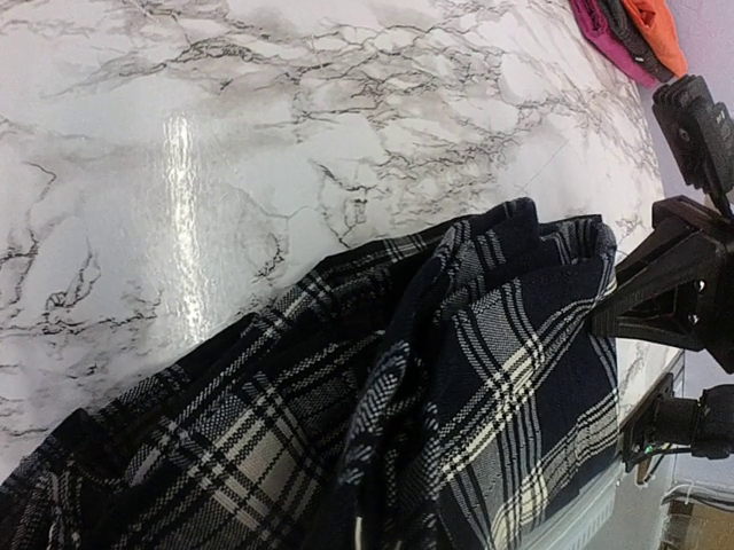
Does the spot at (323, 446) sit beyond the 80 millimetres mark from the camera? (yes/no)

Yes.

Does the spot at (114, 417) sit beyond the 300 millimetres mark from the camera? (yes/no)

No.

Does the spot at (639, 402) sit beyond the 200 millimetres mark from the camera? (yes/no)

Yes.

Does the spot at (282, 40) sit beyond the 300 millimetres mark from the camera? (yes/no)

No.

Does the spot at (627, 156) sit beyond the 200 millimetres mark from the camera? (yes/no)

Yes.

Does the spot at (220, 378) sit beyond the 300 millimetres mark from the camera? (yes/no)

No.

